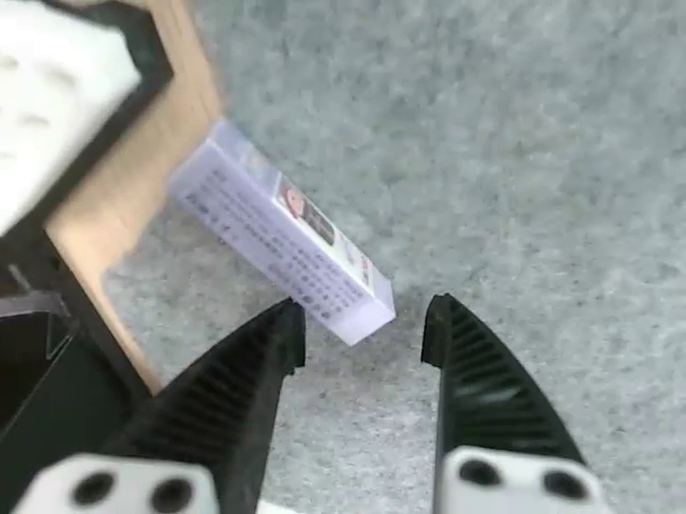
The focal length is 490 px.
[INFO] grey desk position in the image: x=515, y=129
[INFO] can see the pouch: No
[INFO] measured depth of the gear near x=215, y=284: Not in frame
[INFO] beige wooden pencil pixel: Not in this picture
